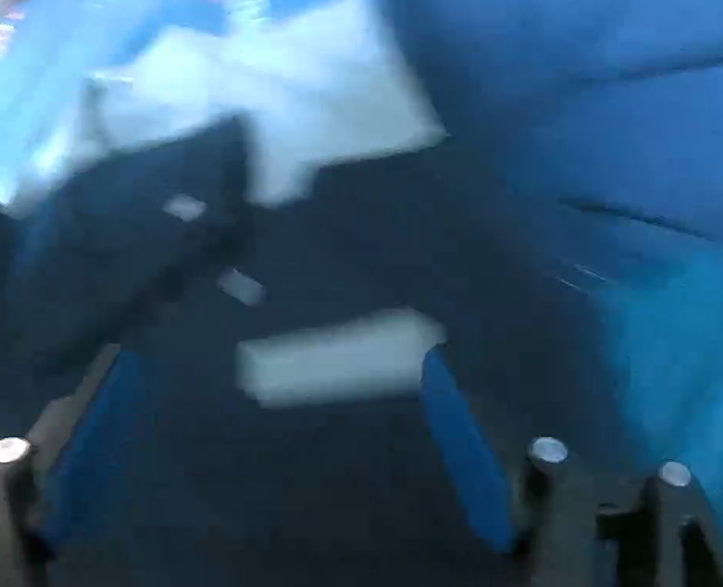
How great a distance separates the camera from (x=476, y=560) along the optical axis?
13.4 centimetres

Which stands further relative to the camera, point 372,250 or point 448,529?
point 372,250

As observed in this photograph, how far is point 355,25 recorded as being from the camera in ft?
0.857

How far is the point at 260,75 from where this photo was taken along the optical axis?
0.263 meters

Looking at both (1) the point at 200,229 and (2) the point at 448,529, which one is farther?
(1) the point at 200,229

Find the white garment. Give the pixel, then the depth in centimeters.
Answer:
(283, 91), 24.8 centimeters

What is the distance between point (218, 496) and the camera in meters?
0.165

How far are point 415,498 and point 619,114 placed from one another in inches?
6.97

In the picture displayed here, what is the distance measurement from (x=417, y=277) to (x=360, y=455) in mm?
67

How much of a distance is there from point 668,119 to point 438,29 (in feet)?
0.440

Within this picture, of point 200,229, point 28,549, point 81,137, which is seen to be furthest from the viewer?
point 81,137

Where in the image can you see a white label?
(337,365)

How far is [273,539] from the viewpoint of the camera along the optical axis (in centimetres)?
15.4

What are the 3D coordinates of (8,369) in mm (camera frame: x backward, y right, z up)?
(-252, -230, -59)

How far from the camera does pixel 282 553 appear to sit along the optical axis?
15.5cm

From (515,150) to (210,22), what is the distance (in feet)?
1.036

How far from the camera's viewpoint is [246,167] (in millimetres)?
231

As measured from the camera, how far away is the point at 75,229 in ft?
0.910

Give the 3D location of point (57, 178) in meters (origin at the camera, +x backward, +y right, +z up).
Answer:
(-0.332, -0.253, 0.093)
